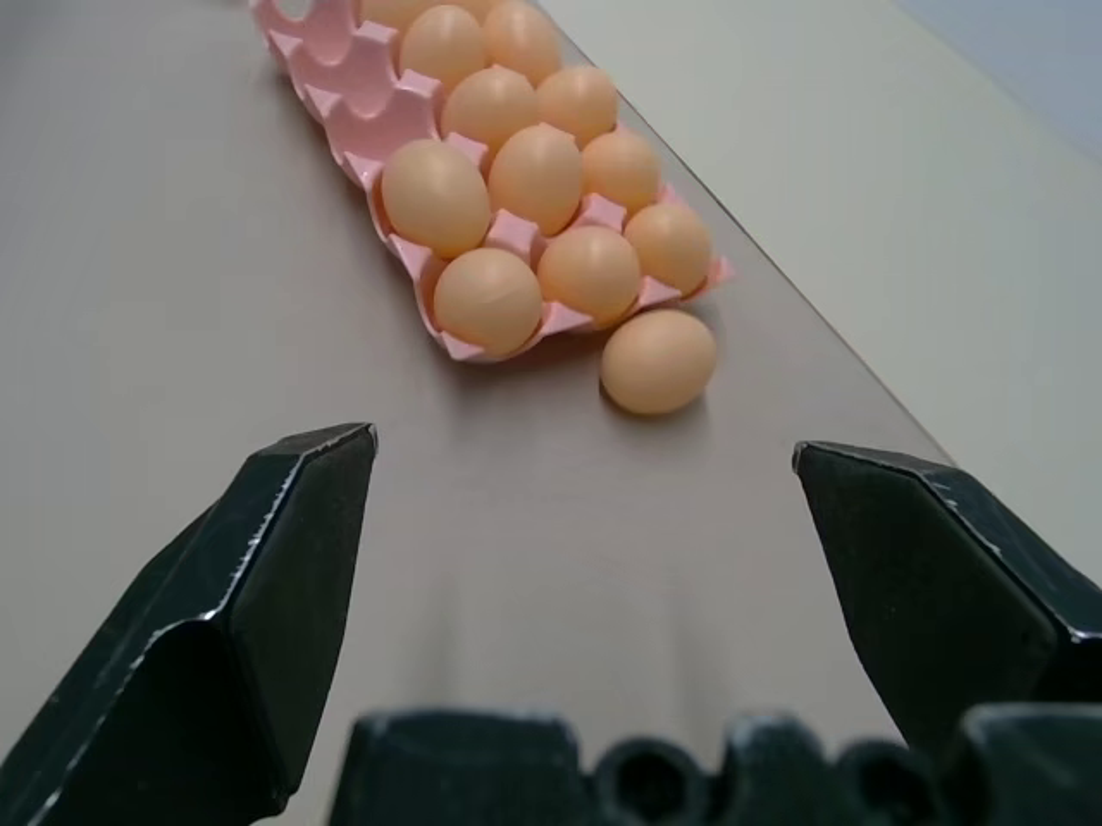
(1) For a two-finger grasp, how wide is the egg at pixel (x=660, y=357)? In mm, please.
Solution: 43 mm
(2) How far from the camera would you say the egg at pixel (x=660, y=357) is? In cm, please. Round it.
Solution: 25 cm
